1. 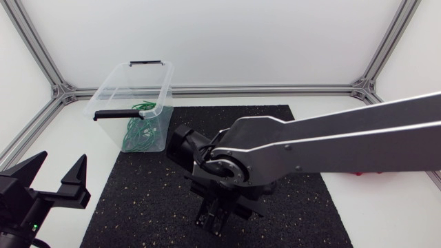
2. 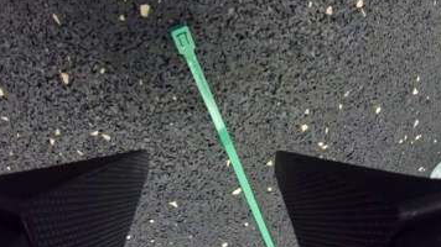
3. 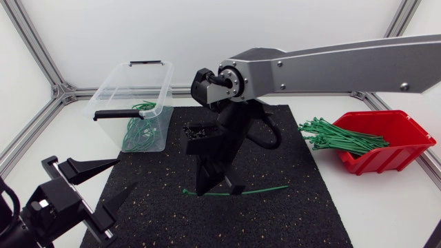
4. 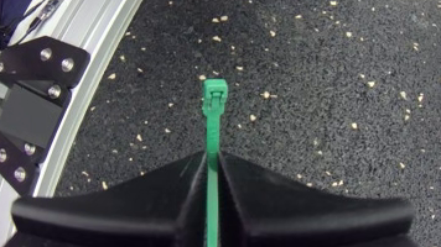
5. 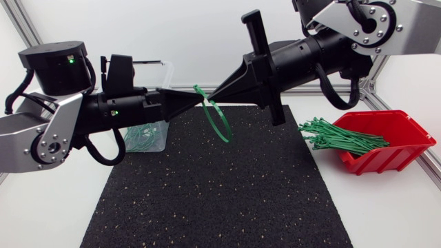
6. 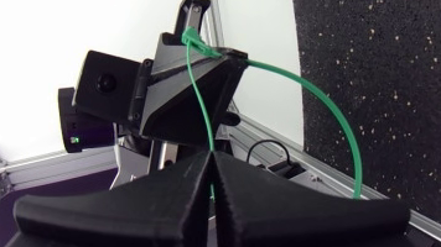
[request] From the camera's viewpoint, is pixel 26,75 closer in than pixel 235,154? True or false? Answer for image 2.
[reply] True.
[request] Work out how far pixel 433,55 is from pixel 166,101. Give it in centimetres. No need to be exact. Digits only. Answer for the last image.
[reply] 29
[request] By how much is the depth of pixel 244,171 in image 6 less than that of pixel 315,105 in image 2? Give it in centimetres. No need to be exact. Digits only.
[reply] 8
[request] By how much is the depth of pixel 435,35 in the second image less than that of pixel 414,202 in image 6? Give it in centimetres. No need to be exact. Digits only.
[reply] 16
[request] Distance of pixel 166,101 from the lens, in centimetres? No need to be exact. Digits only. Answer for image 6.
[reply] 15
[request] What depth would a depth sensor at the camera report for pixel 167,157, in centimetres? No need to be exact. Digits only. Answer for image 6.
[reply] 19
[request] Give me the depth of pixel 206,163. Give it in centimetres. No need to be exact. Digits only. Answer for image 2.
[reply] 16
